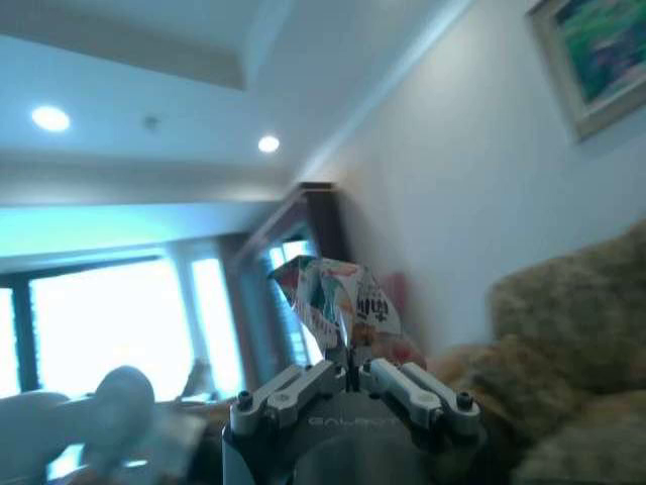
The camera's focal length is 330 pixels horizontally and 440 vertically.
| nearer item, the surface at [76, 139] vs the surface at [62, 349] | The surface at [76, 139] |
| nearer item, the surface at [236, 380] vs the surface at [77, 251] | The surface at [77, 251] |
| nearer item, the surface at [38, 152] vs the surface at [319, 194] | The surface at [38, 152] |
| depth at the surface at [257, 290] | 3.74 m |
